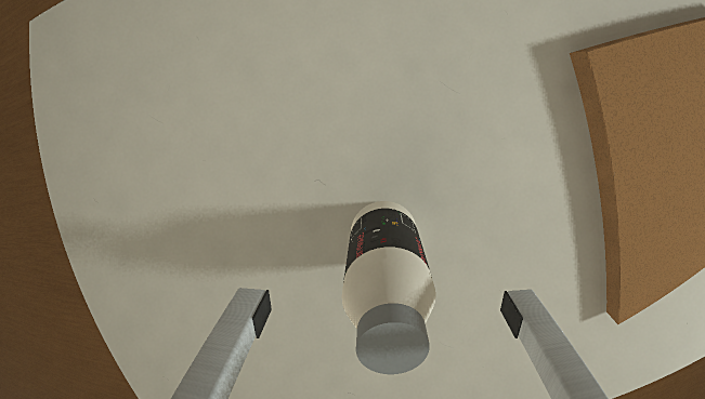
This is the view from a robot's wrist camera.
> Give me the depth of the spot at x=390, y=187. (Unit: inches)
around 9.3 in
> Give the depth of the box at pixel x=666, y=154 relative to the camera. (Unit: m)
around 0.189 m
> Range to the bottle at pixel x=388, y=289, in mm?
around 145 mm
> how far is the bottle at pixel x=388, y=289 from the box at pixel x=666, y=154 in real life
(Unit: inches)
around 9.7 in
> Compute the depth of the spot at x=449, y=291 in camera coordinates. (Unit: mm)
around 259 mm
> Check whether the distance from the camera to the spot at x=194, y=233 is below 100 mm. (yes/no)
no
